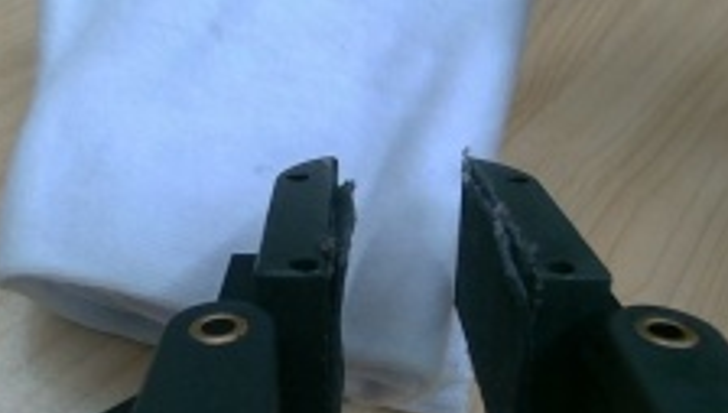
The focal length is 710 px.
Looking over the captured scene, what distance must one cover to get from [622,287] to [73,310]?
0.427ft

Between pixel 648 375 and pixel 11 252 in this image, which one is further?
pixel 11 252

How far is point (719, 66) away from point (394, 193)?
17.4 centimetres

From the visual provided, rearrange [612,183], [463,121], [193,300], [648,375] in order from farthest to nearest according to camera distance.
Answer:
[612,183] > [463,121] > [193,300] > [648,375]

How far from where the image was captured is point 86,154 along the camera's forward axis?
130mm

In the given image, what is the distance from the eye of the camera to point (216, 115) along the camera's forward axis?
13.7cm

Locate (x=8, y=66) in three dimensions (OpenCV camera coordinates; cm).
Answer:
(-9.5, -3.7, 18.3)

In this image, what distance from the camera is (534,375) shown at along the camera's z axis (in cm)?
7.7

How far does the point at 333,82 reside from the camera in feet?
0.490

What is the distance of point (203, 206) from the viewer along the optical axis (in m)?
0.128

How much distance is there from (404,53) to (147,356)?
8.4 centimetres

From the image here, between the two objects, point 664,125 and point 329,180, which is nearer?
point 329,180

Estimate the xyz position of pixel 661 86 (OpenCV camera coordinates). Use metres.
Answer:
(0.096, -0.039, 0.231)

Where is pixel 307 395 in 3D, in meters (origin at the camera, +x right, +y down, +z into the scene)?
(-0.006, 0.020, 0.078)

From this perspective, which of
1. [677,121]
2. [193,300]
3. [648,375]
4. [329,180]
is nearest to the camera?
[648,375]

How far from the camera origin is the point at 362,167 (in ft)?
0.414

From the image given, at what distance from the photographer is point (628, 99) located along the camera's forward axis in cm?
22.4

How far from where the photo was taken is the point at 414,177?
4.85 inches

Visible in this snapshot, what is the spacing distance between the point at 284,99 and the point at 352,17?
2.8 cm

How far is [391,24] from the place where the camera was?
156 millimetres

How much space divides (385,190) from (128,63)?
6.2cm

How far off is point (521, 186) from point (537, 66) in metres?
0.142

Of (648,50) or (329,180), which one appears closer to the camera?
(329,180)
